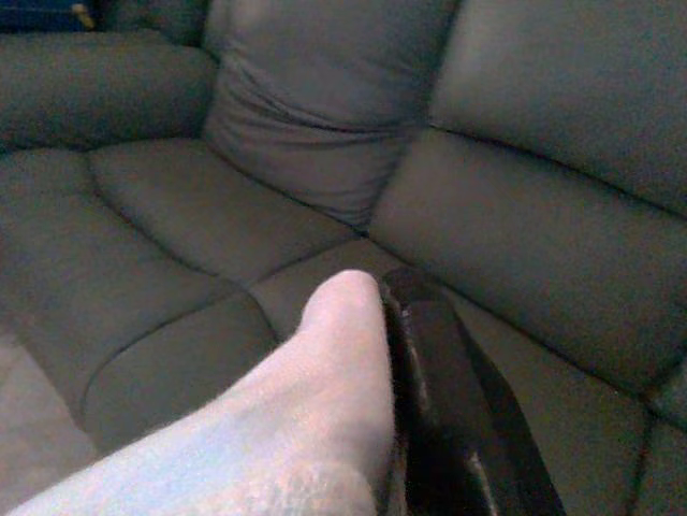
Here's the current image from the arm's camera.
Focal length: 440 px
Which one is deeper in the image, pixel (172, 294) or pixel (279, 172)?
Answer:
pixel (279, 172)
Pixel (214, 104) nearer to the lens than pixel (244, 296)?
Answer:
Nope
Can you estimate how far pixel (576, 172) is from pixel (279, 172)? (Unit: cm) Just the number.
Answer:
49.8
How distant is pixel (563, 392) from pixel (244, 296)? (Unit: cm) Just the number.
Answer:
44.0
